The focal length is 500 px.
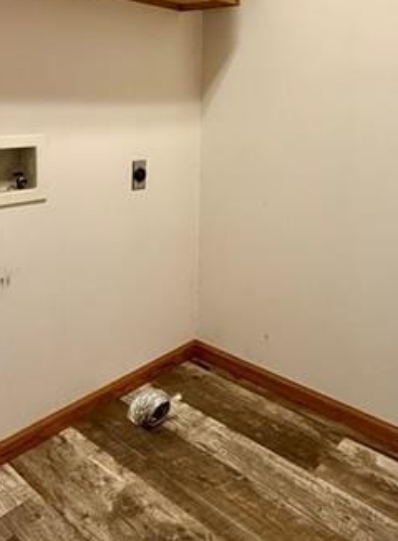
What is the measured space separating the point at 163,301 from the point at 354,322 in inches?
33.4

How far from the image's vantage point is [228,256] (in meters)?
2.37

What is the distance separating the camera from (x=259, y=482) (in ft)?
6.15

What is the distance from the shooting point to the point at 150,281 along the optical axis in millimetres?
2314

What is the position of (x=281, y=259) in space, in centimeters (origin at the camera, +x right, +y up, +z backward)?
(35, 7, -217)

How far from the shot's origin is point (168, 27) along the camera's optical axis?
1995 millimetres

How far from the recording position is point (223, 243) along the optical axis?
237 centimetres

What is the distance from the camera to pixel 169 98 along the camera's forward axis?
2122mm

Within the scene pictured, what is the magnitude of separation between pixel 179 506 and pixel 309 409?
0.70m

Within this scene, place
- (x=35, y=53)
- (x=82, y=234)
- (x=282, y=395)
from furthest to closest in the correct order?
(x=282, y=395)
(x=82, y=234)
(x=35, y=53)

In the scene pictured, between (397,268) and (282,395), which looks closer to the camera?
(397,268)

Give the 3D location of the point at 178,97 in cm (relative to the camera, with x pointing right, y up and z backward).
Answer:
(-9, 79, -216)

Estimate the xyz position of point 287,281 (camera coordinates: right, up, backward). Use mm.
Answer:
(375, -15, -2179)

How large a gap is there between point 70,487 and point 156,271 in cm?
85

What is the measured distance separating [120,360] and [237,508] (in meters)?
0.76

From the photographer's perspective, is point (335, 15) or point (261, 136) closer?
point (335, 15)

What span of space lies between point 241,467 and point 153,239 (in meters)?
0.91

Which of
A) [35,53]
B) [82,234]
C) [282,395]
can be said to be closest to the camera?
[35,53]

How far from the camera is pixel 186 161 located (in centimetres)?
230

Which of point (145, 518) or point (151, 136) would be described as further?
point (151, 136)

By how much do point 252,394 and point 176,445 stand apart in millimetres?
456

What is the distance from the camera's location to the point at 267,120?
79.6 inches

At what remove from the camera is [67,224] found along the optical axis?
1900mm
